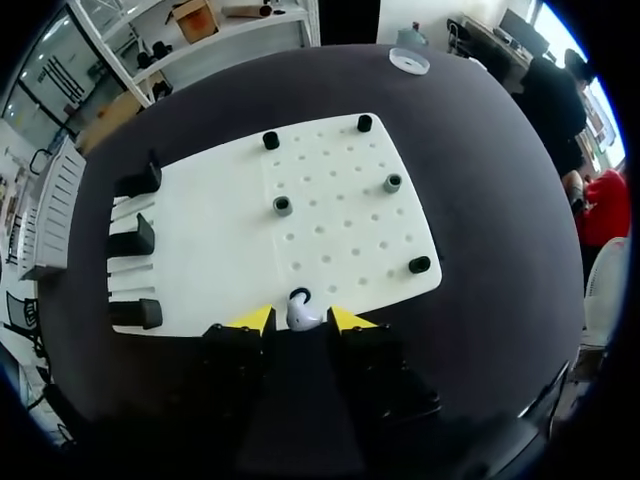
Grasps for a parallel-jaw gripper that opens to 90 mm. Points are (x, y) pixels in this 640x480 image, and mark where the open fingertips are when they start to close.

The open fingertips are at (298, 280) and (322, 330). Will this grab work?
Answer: Yes

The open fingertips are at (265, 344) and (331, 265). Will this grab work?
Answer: Yes

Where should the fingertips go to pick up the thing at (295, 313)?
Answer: [[272, 310], [334, 299]]

